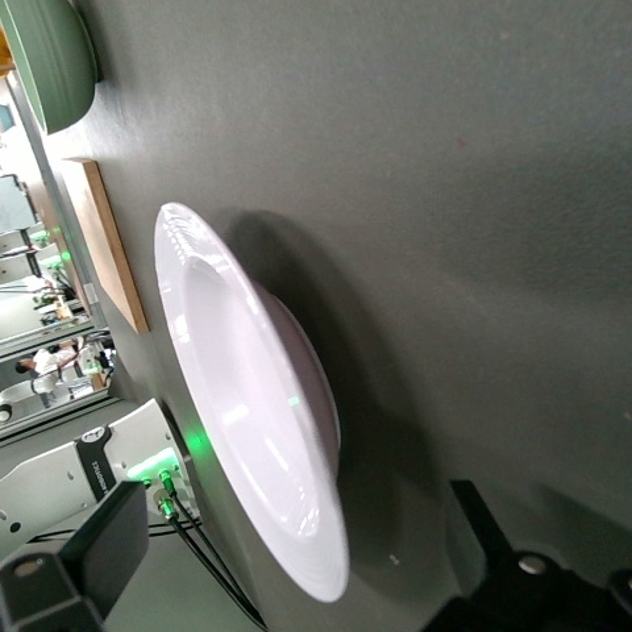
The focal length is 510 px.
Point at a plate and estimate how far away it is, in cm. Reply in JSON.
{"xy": [270, 441], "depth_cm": 31.7}
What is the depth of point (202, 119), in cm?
27.1
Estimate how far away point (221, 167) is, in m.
0.27
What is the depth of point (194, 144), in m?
0.29
